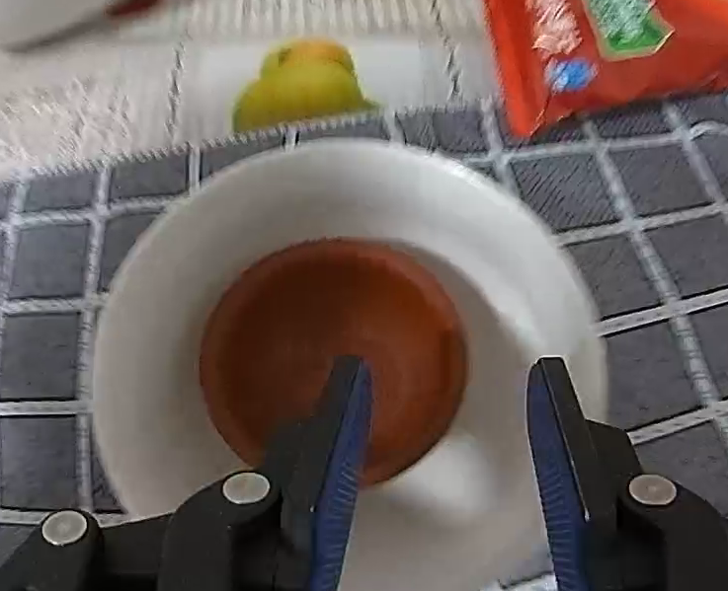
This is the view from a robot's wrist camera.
farther from lens, the white bowl near (517, 260) or the surface at (126, 21): the surface at (126, 21)
the surface at (593, 401) depth estimate: 13.0 cm
measured depth of the surface at (99, 590): 6.8 cm
camera depth of the surface at (46, 506): 17.9 cm
the surface at (714, 146) depth (from camera): 22.5 cm
Euclidean the surface at (395, 440)–the white bowl near (517, 260): 5.7 cm
camera range to the surface at (395, 440): 15.9 cm
